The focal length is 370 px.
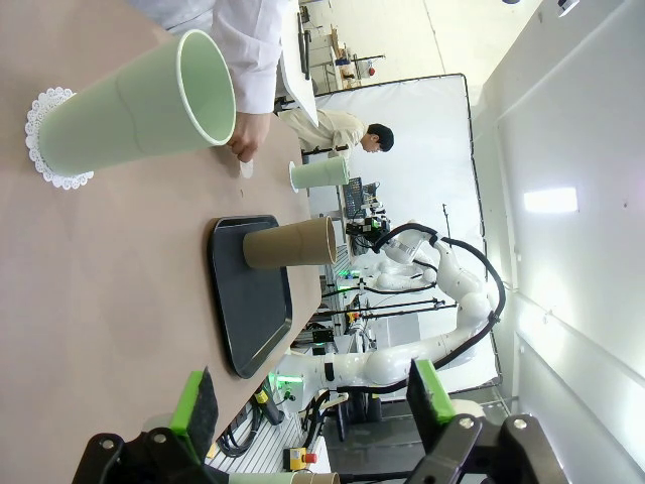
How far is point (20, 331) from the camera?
0.662 ft

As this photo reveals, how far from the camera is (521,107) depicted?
120.31 inches

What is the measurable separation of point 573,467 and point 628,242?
6.598 ft

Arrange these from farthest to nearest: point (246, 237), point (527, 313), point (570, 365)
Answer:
point (527, 313) → point (570, 365) → point (246, 237)

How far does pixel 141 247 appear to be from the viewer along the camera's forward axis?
37.2cm

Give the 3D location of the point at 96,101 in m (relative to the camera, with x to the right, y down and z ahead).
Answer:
(-0.155, -0.104, 0.211)

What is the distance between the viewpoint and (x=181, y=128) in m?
0.21

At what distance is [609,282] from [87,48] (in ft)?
9.63

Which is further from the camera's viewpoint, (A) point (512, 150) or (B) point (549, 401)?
(A) point (512, 150)

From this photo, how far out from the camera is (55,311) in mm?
242

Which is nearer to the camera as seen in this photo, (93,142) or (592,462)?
(93,142)

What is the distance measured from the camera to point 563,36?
80.01 inches

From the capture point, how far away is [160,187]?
1.378 feet

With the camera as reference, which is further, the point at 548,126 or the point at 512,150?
the point at 512,150

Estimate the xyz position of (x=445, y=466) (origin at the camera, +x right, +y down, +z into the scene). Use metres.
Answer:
(0.032, 0.053, 0.075)

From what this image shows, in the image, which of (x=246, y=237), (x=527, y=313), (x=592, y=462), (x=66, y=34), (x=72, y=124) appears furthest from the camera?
(x=527, y=313)

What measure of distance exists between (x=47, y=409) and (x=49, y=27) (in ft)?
1.09

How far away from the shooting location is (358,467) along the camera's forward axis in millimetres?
3231

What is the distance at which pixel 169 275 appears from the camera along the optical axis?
42.1 centimetres

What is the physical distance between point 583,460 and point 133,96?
356.1cm

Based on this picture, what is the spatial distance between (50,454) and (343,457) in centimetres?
376.8

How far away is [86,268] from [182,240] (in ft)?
0.60

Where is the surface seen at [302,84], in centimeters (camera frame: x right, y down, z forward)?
(-6.0, -73.1, 150.9)
